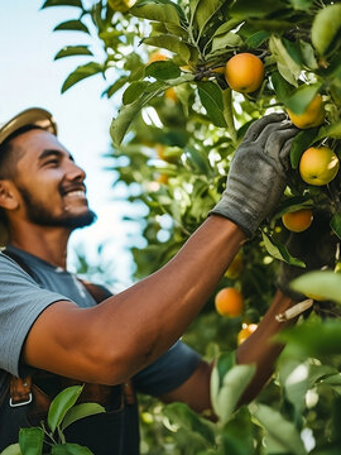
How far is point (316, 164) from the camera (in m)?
1.027
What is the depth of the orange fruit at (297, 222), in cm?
122.0
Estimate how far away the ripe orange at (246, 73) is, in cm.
105.7
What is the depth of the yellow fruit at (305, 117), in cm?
99.0
